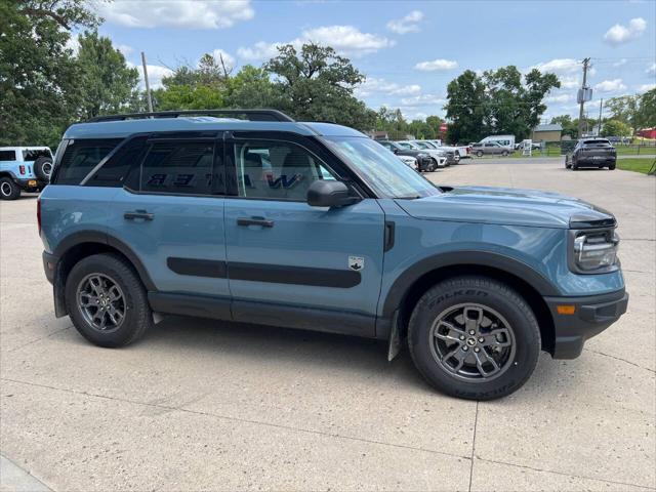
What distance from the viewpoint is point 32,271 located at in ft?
23.3

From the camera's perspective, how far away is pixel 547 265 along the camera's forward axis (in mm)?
2994

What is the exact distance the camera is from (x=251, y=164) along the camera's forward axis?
146 inches

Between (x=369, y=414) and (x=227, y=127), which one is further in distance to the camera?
(x=227, y=127)

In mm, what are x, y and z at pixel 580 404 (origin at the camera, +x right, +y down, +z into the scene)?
(1633, 1024, 3221)

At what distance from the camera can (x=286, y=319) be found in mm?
3623

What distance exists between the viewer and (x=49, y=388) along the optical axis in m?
3.56

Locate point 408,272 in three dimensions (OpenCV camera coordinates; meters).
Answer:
(0.52, 0.17, 3.23)

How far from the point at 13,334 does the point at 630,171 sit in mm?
24993

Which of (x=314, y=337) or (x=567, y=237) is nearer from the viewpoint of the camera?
(x=567, y=237)

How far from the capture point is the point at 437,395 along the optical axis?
3369 millimetres

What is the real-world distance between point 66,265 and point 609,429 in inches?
170

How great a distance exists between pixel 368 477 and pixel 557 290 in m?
1.55

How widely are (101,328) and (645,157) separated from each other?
42215 millimetres

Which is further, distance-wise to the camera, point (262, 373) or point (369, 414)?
point (262, 373)

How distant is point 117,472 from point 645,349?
3931 mm

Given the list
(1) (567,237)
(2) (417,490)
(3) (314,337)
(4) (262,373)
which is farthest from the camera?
(3) (314,337)

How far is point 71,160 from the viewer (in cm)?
430

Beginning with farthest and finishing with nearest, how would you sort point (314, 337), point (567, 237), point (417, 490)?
point (314, 337) > point (567, 237) > point (417, 490)

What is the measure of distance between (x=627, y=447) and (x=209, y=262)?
9.56 feet

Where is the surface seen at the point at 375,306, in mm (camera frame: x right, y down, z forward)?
(322, 412, 3369)

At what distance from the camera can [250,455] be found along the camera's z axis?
9.00 feet

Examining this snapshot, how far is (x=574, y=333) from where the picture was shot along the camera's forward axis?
305 centimetres
